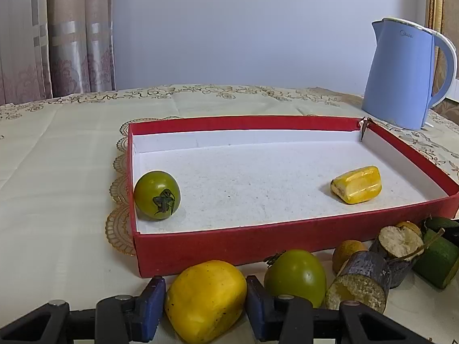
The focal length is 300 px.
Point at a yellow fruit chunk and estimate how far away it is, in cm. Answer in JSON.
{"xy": [357, 184], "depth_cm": 24.9}
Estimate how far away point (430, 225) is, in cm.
20.6
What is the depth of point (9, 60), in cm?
61.2
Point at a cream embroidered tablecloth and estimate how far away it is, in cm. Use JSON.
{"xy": [5, 201], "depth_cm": 23.7}
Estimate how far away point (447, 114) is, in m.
0.84
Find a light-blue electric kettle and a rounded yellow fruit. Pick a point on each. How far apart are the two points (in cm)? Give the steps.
Light-blue electric kettle: pixel (404, 72), depth ≈ 46.6 cm
Rounded yellow fruit: pixel (205, 312), depth ≈ 13.1 cm
Offset in the image plane ≈ 52.6 cm
Depth offset = 46.6 - 13.1 = 33.5 cm
Straight-line distance = √(offset in the image plane² + depth offset²) = √(52.6² + 33.5²) = 62.4 cm
